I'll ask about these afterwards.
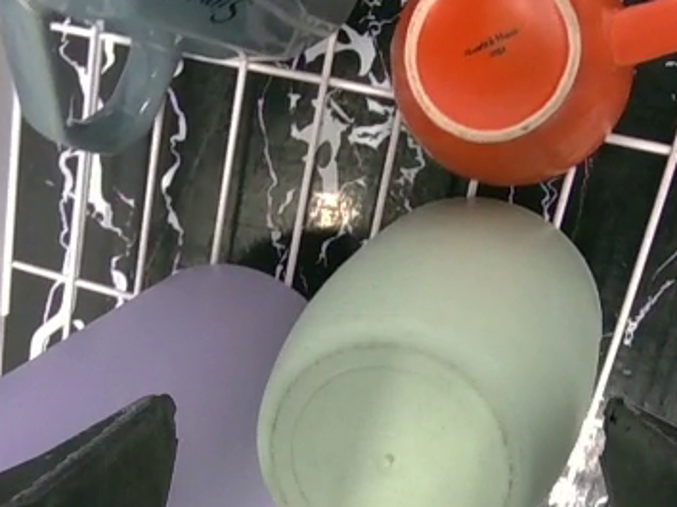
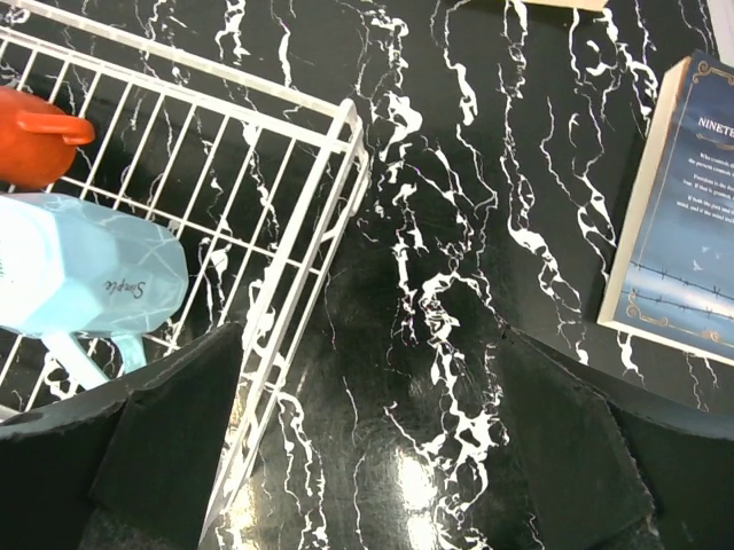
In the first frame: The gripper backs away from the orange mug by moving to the left.
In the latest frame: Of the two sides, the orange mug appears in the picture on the left.
